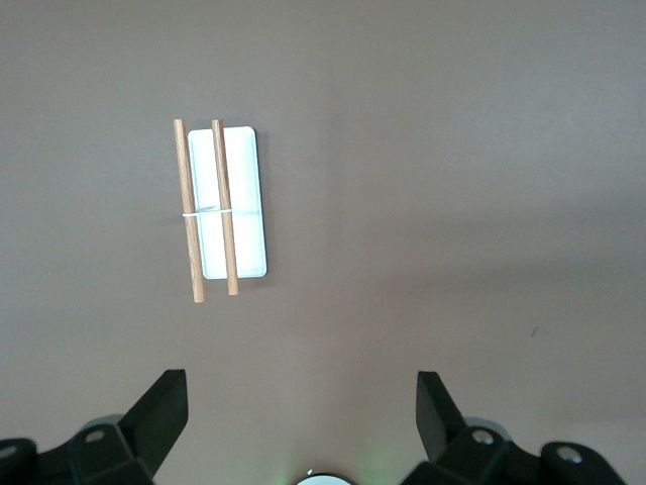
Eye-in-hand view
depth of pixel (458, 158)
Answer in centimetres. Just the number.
62.1
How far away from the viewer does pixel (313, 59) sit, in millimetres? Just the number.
604
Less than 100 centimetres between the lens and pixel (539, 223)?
Yes.
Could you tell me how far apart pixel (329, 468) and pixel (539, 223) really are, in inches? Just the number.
22.1
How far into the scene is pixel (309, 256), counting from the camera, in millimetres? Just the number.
649
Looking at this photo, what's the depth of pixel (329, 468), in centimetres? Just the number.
70.6
